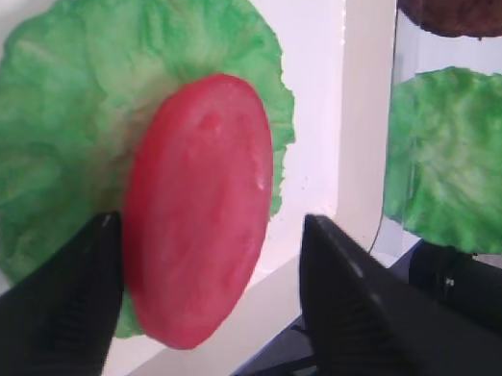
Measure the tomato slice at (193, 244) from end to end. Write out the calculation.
Real span ~ 7.8 cm
Edges: (184, 349), (208, 76)
Span in the image = sqrt((208 - 184)**2 + (349 - 76)**2) = 274 px
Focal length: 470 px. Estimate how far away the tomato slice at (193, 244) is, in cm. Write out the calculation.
Depth = focal length * real span / span in the image = 470 * 7.8 / 274 = 13.4 cm
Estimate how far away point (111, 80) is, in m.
0.13
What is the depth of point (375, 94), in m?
0.25
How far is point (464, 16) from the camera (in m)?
0.24
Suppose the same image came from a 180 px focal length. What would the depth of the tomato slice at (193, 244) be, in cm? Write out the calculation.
Depth = focal length * real span / span in the image = 180 * 7.8 / 274 = 5.1 cm
